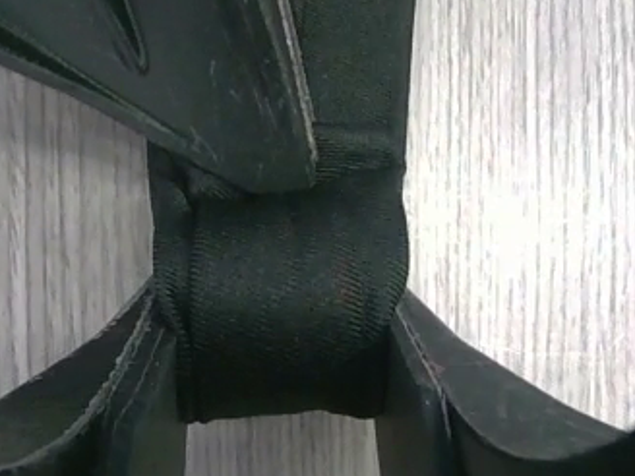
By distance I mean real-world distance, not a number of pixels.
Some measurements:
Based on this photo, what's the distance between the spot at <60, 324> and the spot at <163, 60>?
My estimate is 6.3 cm.
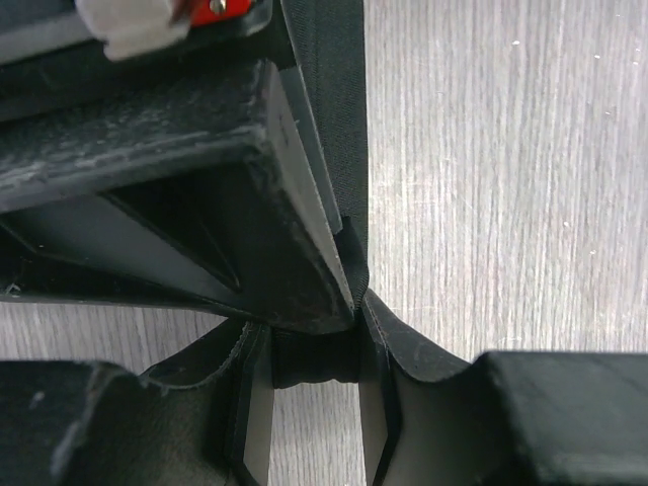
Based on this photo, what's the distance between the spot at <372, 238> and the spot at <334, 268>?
My estimate is 7.3 cm.
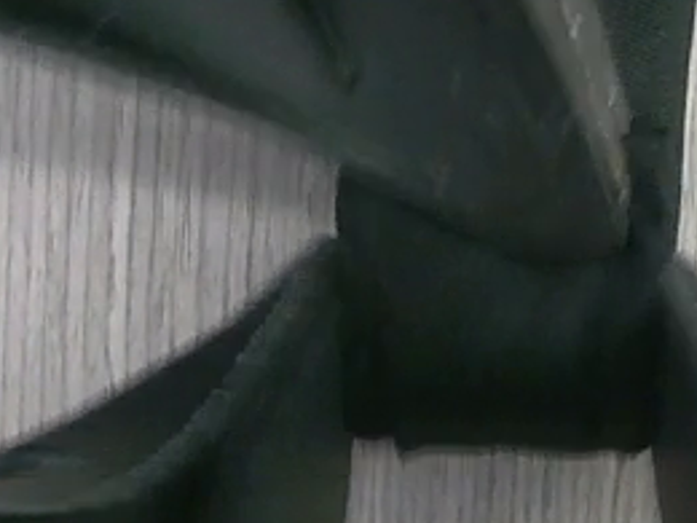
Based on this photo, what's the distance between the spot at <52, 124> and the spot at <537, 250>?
My estimate is 8.1 cm.
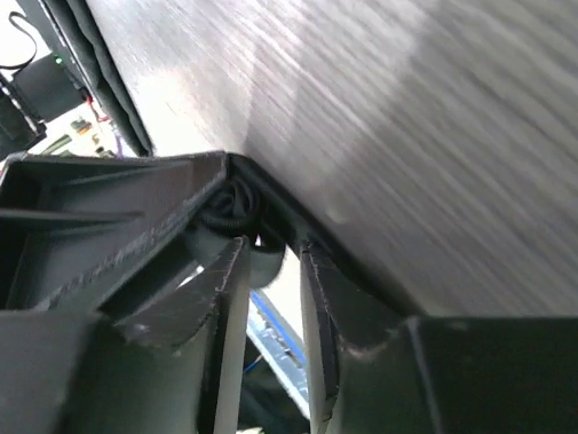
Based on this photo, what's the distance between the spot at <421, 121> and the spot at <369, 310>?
My estimate is 3.7 cm.
